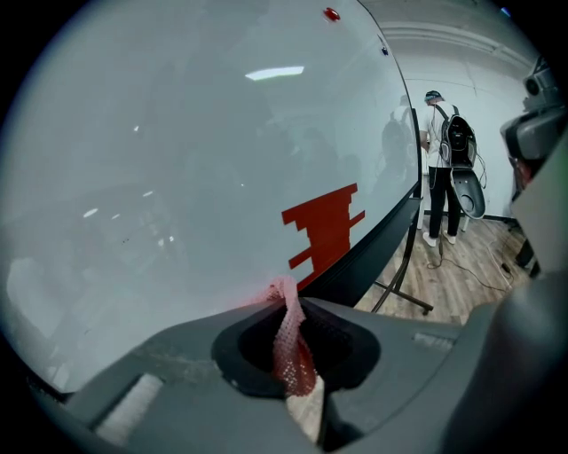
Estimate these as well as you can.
Looking at this photo, is point <332, 207> or point <194, 269> farther from where the picture was taken?
Point <332, 207> is further away.
How far apart are point <332, 207> and point <257, 111> in real space, point to point?
Somewhere around 10.3 cm.
Checking: how far is point <257, 111> from my camera right now?
Depth: 6.9 cm.
Estimate how far from the lens point <251, 206> is.
Depth: 8.5 cm.
Could you estimate how far point <201, 209> is from the camera?
Close to 6.9 cm.
For point <366, 167> and point <210, 248>, whose distance to the camera is larger?
Point <366, 167>, it's more distant.
For the log: distance between point <194, 269> and point <201, 209>?
About 3.9 cm, straight-line.
